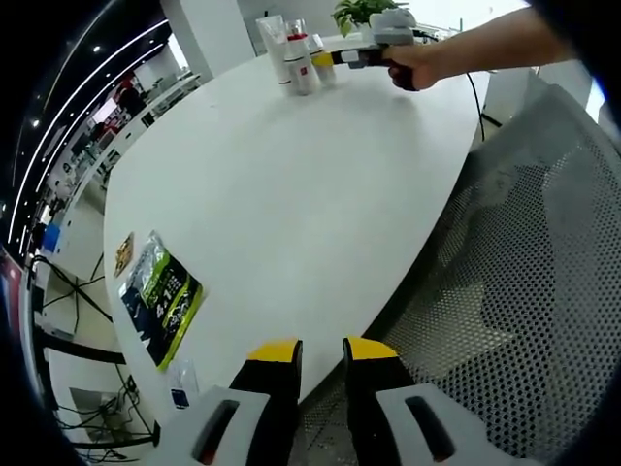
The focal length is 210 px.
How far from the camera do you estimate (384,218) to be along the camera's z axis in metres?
0.173

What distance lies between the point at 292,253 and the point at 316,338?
0.234 ft

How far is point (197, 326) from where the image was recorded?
5.94 inches

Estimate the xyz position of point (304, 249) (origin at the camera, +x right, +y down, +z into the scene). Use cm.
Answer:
(-1.3, 0.4, 17.1)

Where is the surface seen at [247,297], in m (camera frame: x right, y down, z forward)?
(-0.059, 0.043, 0.158)

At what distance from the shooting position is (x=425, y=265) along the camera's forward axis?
158 millimetres

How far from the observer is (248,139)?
10.54 inches

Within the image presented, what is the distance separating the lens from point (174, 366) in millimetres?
133

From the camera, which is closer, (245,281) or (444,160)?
(245,281)

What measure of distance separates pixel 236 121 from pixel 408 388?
0.424 m

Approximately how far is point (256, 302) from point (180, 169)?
0.279 m

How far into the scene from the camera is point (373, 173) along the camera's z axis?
7.80 inches

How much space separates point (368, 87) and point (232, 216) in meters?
0.350

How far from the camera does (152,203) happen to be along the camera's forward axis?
9.73 inches

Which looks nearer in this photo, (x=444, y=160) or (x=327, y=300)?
(x=327, y=300)

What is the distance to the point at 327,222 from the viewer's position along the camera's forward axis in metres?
0.179

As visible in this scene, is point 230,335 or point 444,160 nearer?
point 230,335

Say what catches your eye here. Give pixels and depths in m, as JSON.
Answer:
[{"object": "white table", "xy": [291, 194], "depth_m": 0.201}]
